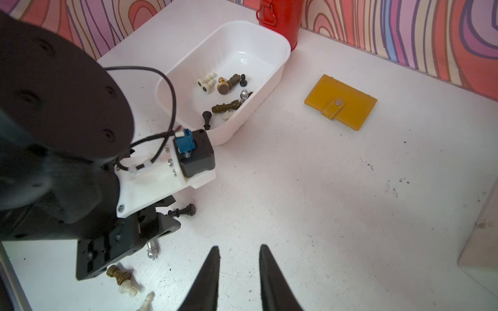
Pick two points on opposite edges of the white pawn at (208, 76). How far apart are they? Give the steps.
Real span ≈ 4.6 cm
Edge pixels: (198, 84), (214, 72)
Span in pixels = √((214 − 198)² + (84 − 72)²) = 20 px
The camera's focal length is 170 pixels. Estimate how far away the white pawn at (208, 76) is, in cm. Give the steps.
Depth = focal length × real span ÷ span in pixels = 170 × 4.6 ÷ 20 = 39.1 cm
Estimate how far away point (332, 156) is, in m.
0.300
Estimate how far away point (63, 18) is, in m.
0.423
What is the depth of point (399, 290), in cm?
22.2
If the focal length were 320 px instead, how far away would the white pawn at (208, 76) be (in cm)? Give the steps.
Depth = focal length × real span ÷ span in pixels = 320 × 4.6 ÷ 20 = 73.6 cm
